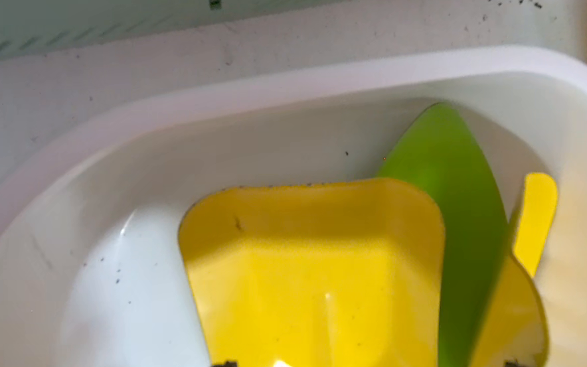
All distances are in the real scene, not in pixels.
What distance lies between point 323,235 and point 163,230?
0.056m

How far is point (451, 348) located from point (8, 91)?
146 millimetres

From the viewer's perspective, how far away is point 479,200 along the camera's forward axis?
0.129 metres

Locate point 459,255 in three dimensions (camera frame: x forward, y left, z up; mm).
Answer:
(130, -51, -20)

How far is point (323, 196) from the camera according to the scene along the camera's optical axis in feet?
0.401

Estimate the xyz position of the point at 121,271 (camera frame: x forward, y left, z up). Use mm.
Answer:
(149, 50, -24)

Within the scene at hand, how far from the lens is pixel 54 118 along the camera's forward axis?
0.142m

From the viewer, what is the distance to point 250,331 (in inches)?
5.07

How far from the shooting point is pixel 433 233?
12.3cm

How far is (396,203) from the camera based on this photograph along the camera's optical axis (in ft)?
0.398

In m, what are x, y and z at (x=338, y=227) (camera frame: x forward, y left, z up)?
(0.122, -0.013, -0.011)

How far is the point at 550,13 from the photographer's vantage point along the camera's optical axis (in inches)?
6.47

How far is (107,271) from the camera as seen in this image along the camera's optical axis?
0.148m

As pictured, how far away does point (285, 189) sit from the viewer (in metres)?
0.124

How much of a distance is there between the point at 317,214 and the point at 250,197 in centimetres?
1.8
